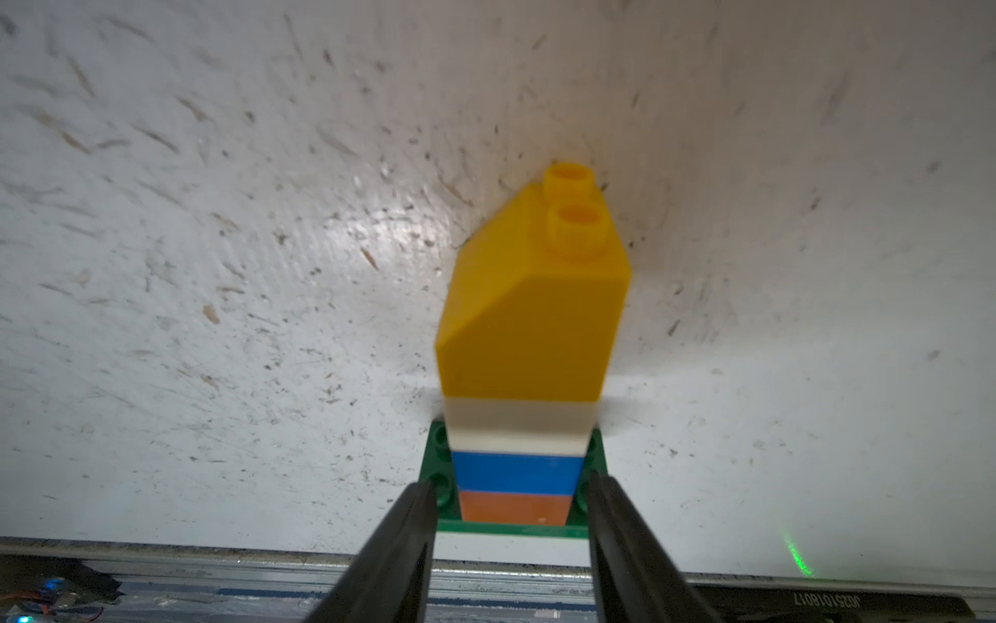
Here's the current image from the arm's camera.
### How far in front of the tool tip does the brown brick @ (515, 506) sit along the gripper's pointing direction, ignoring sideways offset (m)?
0.007

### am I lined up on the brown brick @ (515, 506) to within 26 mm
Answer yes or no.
Yes.

